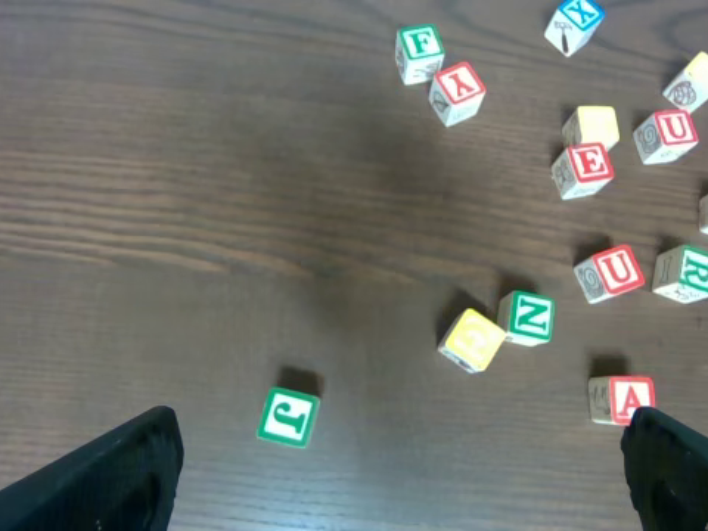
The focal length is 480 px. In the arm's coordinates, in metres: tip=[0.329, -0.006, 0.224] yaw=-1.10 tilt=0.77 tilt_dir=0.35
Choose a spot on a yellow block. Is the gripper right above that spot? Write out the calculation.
Yellow block: at (475, 338)
Going straight down, the gripper lands at: (357, 422)
Gap right in the image ≈ 0.072 m
Gap up in the image ≈ 0.052 m
Image right, in the arm's axes = (cos(yaw), sin(yaw)) = (cos(-1.10), sin(-1.10)) = (0.454, -0.891)
Image up, in the arm's axes = (-sin(yaw), cos(yaw)) = (0.891, 0.454)
Move = gap right × image right + gap up × image up = 0.072 × (0.454, -0.891) + 0.052 × (0.891, 0.454) = (0.079, -0.041) m
Goal = tip + move = (0.329, -0.006) + (0.079, -0.041) = (0.408, -0.047) m
Distance to move = √(0.079² + (-0.041)²) = 0.089 m
Lined up (within 0.02 m)? 0.089 ≥ 0.02, so no
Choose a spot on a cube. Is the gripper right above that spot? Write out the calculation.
Cube: at (701, 78)
Going straight down, the gripper lands at: (357, 422)
Gap right in the image ≈ 0.266 m
Gap up in the image ≈ 0.263 m
Image right, in the arm's axes = (cos(yaw), sin(yaw)) = (cos(-1.10), sin(-1.10)) = (0.454, -0.891)
Image up, in the arm's axes = (-sin(yaw), cos(yaw)) = (0.891, 0.454)
Move = gap right × image right + gap up × image up = 0.266 × (0.454, -0.891) + 0.263 × (0.891, 0.454) = (0.355, -0.118) m
Goal = tip + move = (0.329, -0.006) + (0.355, -0.118) = (0.684, -0.124) m
Distance to move = √(0.355² + (-0.118)²) = 0.374 m
Lined up (within 0.02 m)? 0.374 ≥ 0.02, so no
